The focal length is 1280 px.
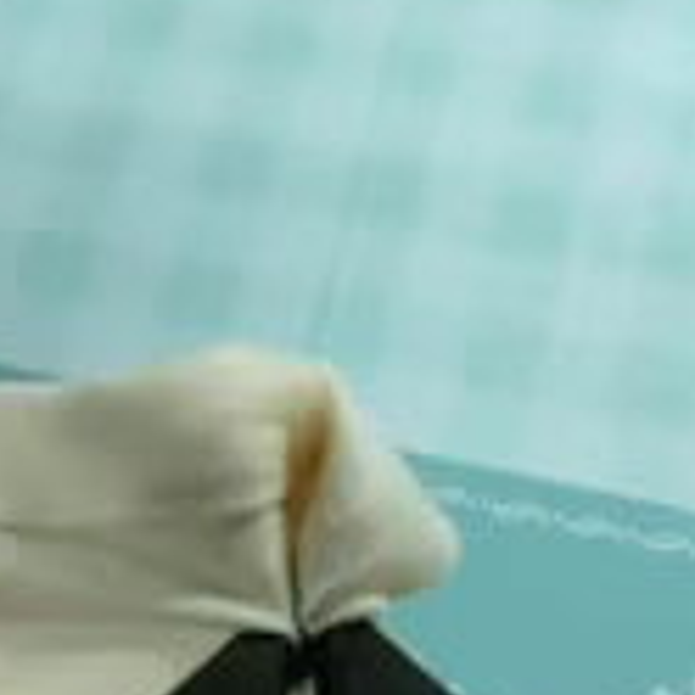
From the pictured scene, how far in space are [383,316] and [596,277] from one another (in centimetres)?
11.3

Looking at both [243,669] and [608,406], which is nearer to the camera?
[243,669]

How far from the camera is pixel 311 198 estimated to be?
0.70 m

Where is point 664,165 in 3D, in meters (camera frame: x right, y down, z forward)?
(0.170, -0.098, 0.703)

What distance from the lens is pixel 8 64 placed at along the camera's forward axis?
740 millimetres

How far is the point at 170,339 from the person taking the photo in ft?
2.20

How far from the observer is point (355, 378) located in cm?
66.3

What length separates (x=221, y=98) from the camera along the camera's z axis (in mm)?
728

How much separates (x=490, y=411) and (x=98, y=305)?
214 mm

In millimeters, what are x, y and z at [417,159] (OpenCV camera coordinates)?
(38, -103, 709)

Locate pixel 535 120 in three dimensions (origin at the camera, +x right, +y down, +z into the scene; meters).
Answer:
(0.103, -0.125, 0.715)

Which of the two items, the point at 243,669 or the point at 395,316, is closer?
the point at 243,669

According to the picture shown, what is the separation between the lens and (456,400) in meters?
0.66

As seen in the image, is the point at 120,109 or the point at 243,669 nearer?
the point at 243,669

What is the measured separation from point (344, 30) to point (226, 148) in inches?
3.93

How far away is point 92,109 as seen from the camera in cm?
72.7

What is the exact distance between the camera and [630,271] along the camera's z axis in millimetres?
679

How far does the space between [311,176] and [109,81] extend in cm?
13.3

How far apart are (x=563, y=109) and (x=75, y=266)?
28.1cm

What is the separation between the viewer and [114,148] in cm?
71.7

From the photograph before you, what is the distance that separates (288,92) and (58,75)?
0.13 meters
